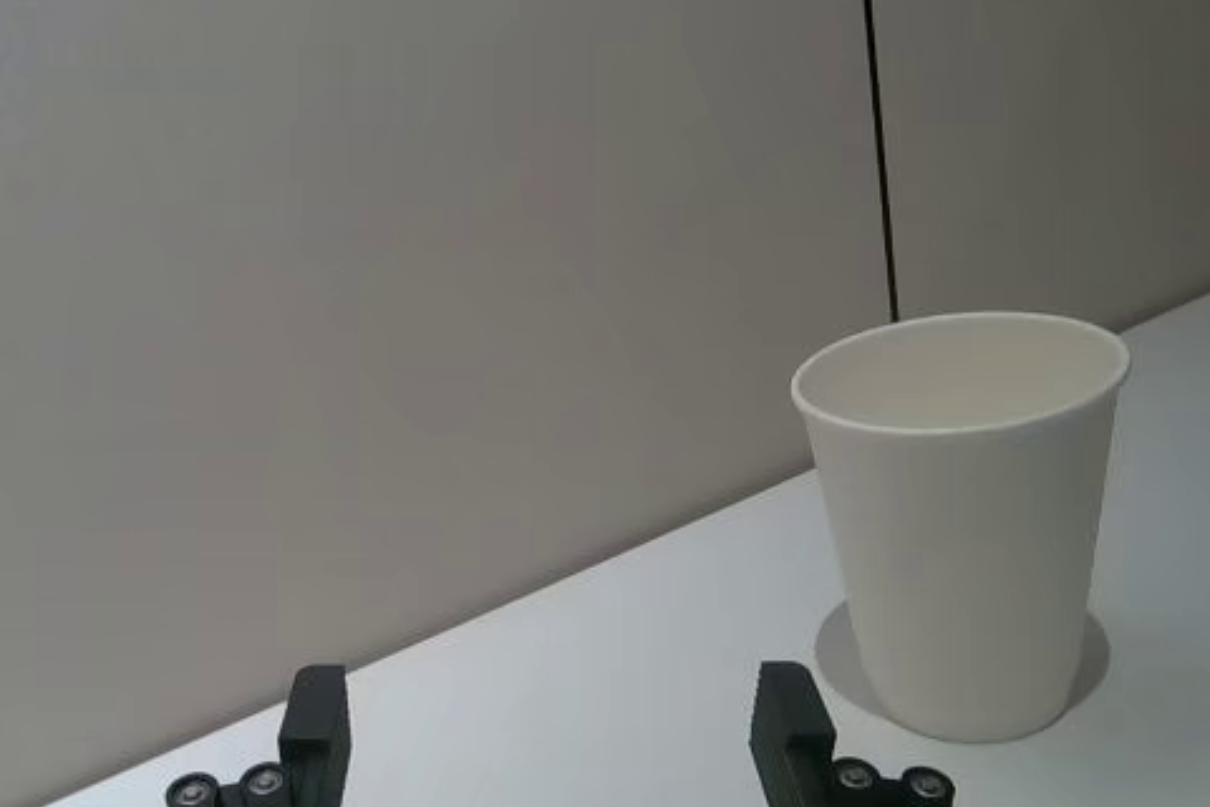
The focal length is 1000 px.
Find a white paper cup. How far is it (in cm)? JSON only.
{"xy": [969, 588], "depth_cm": 27.2}
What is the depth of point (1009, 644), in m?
0.281
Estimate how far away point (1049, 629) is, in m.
0.281
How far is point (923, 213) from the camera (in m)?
0.476
